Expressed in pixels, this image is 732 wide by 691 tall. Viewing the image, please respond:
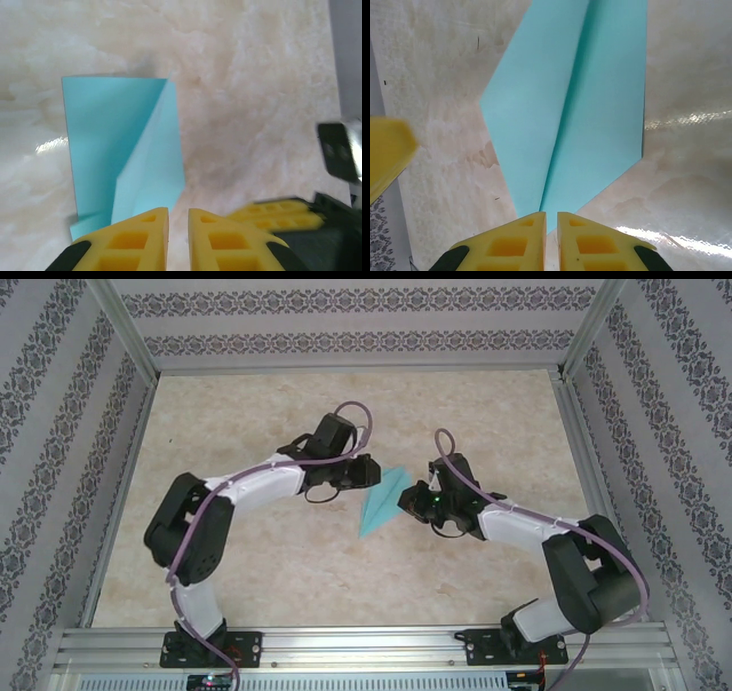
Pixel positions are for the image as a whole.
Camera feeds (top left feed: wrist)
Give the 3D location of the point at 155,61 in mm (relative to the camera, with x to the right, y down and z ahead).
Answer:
(-18, -65, 189)

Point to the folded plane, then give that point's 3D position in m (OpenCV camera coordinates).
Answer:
(122, 147), at (-0.043, 0.007, 0.171)

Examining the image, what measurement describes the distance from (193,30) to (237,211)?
0.553 ft

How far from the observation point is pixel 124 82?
6.78 inches

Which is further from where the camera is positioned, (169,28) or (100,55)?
(169,28)

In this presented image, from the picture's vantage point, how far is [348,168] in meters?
0.14

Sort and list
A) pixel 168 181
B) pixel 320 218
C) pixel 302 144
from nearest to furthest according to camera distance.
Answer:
pixel 320 218 → pixel 168 181 → pixel 302 144

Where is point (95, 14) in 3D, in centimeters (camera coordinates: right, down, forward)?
(-5.9, -8.9, 15.8)

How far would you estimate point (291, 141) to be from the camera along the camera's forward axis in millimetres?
329

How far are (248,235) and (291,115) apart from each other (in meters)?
0.31

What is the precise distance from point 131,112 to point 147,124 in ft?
0.06

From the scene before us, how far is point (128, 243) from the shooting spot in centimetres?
7.2

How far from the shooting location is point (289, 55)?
0.33 m

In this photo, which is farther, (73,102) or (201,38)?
(201,38)

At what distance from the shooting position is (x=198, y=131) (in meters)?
0.22

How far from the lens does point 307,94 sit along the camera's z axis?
36.2 centimetres

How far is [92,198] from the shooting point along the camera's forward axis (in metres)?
0.16

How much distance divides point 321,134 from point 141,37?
0.16 meters
